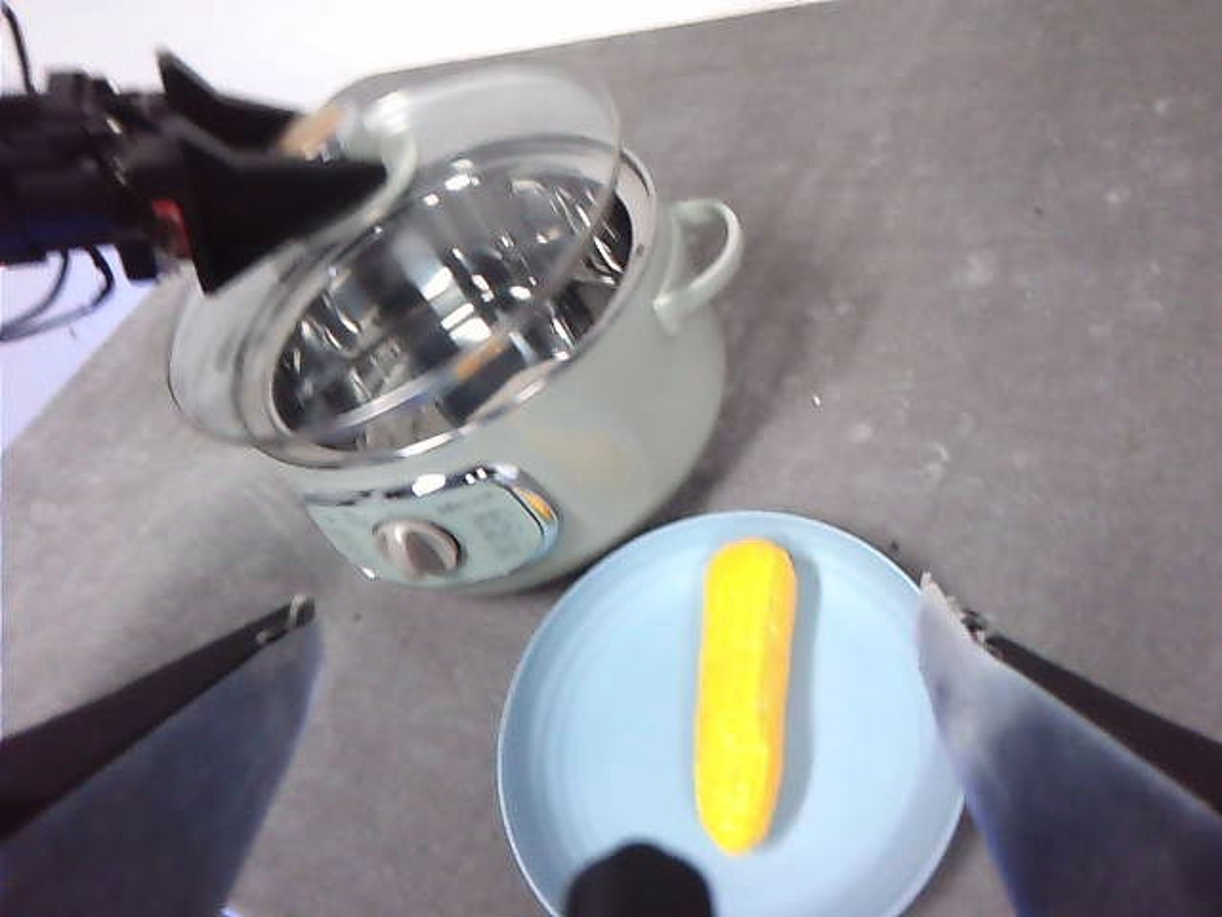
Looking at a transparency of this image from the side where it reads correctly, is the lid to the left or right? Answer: left
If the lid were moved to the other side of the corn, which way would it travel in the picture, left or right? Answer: right
